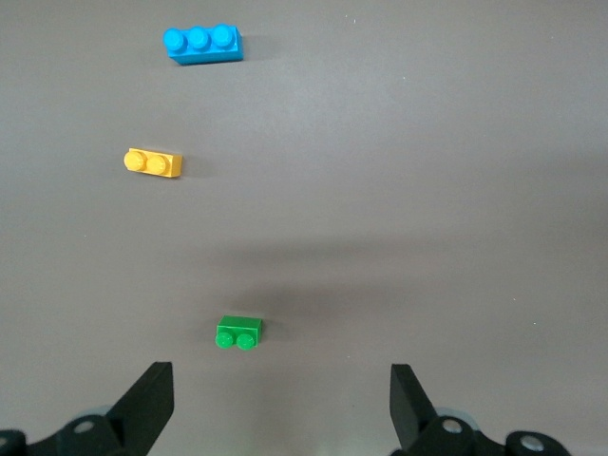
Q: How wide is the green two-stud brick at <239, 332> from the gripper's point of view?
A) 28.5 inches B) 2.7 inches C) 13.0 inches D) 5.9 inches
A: B) 2.7 inches
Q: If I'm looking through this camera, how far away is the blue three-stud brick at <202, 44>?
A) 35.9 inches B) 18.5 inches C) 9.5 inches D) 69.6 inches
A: B) 18.5 inches
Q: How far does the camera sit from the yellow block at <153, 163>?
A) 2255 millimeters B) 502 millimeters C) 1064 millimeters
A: B) 502 millimeters
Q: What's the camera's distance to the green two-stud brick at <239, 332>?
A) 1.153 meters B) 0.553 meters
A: B) 0.553 meters
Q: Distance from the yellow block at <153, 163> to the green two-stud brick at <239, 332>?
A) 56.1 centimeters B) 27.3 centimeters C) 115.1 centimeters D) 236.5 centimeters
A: B) 27.3 centimeters
